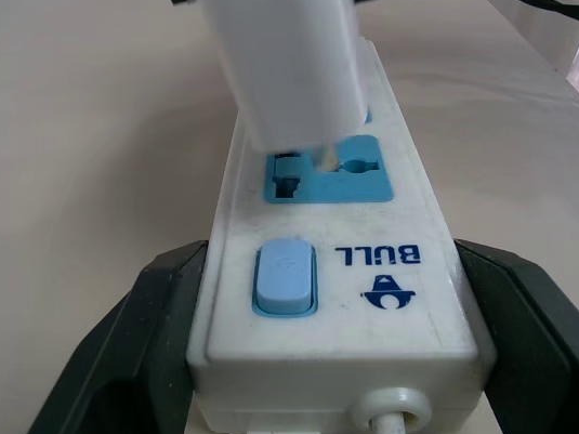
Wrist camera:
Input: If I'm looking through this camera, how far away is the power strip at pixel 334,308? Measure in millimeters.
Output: 84
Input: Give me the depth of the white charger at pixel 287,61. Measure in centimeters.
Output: 7.0
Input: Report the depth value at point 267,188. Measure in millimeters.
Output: 114
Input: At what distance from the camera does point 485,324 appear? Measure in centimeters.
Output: 8.0
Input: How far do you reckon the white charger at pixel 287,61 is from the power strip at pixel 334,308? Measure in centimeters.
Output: 4.7
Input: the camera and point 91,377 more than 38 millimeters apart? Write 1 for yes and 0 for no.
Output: 1
